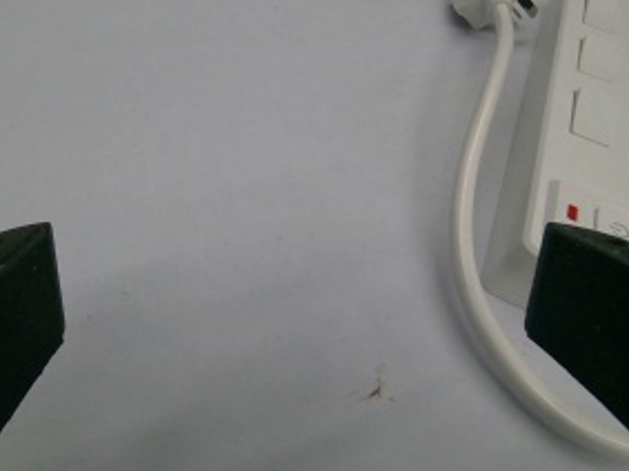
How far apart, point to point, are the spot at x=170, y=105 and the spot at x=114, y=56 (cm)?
3.8 cm
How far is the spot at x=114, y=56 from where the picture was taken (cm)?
19.4 cm
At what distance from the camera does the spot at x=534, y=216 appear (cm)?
15.3 cm
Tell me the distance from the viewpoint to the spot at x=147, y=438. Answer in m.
0.115 m
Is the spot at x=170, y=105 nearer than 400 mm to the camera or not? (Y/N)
Y
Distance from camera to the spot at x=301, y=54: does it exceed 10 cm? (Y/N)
Y
